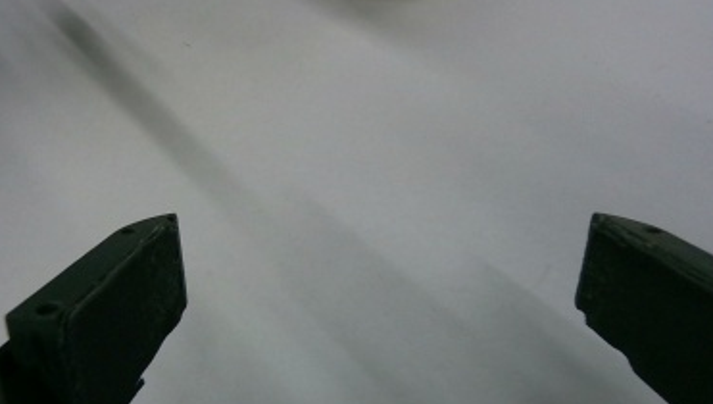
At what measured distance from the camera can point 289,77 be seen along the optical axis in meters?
0.178

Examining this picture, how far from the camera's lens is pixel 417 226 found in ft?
0.456

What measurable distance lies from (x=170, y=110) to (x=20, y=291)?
0.290 feet

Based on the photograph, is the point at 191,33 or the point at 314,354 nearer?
the point at 314,354

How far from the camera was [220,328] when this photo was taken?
0.130 meters

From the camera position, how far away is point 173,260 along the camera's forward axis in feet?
0.277

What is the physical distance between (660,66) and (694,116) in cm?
2.4

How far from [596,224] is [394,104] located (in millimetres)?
98

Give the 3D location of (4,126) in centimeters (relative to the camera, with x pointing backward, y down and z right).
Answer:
(-18.7, -3.5, -16.4)

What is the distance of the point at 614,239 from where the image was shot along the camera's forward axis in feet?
0.255

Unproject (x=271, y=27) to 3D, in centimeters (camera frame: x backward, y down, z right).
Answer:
(-19.5, -8.2, -4.0)

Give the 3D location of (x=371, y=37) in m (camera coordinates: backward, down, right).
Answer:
(-0.184, -0.072, 0.007)

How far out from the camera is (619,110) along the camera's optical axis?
0.497 feet

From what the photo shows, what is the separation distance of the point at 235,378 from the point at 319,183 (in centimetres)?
6.9

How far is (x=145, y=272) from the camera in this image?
0.074 m

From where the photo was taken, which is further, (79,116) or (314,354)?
(79,116)

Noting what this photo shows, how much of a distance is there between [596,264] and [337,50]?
0.454 ft

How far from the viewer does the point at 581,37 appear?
170 mm

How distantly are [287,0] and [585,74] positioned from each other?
138mm

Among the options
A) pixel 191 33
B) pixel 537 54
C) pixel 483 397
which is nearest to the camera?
pixel 483 397

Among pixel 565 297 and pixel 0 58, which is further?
pixel 0 58

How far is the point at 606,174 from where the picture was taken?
0.460 ft

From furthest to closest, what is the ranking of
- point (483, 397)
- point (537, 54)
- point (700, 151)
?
point (537, 54), point (700, 151), point (483, 397)
